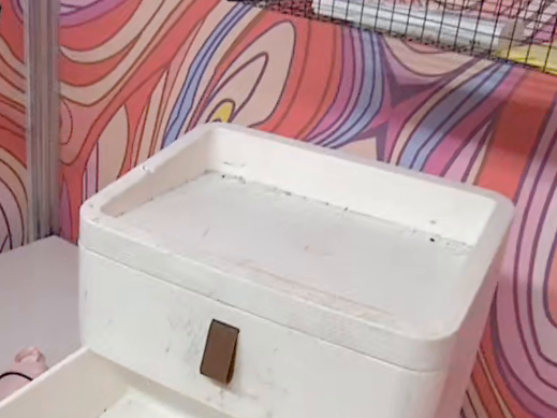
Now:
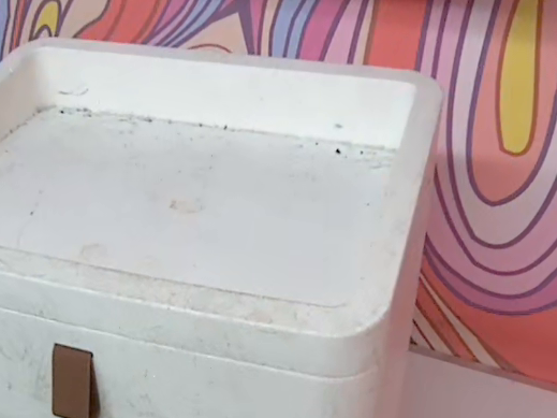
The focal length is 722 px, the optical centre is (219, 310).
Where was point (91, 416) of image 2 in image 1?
[226, 379]
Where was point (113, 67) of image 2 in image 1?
[270, 151]
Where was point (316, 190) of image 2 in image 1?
[417, 262]
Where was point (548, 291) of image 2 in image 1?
out of view
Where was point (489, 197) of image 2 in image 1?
out of view
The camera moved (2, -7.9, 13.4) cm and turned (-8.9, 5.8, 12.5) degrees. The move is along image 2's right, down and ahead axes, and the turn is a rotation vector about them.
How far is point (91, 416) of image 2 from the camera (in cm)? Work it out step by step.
Match in image 1: (226, 379)
Lens distortion: small, but non-square pixels can throw off triangulation
Estimated depth ≈ 35.2 cm
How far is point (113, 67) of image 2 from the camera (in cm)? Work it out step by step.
Match in image 1: (270, 151)
Lens distortion: small, but non-square pixels can throw off triangulation
Estimated depth ≈ 46.7 cm
